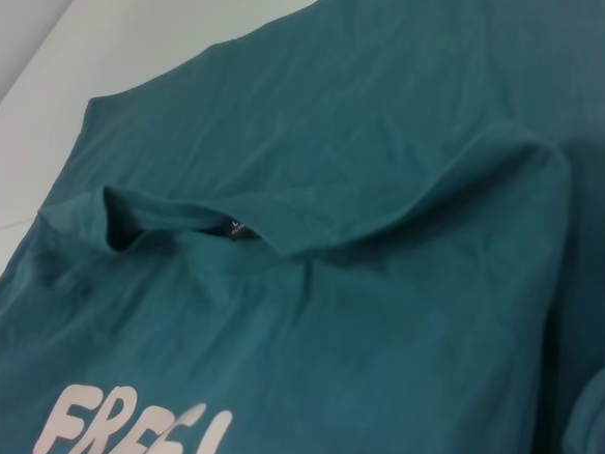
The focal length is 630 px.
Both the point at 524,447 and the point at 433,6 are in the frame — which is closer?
the point at 524,447

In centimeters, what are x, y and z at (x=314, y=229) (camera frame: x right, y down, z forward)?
(0.7, 0.2, 37.2)

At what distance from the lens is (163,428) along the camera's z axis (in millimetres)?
342

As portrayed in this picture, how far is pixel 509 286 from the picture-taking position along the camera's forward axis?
0.878ft

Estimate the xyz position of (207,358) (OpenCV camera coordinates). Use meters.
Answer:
(-0.054, 0.074, 0.357)

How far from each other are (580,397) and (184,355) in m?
0.221

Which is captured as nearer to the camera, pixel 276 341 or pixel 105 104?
pixel 276 341

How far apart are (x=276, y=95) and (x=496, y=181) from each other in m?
0.239

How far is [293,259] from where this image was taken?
36.6 centimetres

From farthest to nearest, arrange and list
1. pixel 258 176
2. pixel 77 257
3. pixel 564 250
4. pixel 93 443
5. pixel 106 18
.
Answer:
pixel 106 18
pixel 77 257
pixel 258 176
pixel 93 443
pixel 564 250

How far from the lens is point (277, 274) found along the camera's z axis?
36.7 cm

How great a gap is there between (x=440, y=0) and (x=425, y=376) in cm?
29.5

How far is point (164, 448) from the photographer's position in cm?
33.1

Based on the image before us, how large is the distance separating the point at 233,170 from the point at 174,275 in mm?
93

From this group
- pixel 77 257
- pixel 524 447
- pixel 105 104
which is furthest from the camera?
pixel 105 104

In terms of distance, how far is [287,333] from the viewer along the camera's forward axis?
13.10 inches

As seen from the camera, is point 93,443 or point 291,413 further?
point 93,443

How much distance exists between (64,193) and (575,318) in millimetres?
511

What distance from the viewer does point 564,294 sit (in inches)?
10.05

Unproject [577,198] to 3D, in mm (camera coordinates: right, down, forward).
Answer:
(122, -13, 280)

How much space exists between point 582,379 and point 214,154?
0.337 metres

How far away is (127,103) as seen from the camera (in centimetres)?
67.6

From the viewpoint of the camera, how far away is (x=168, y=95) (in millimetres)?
625
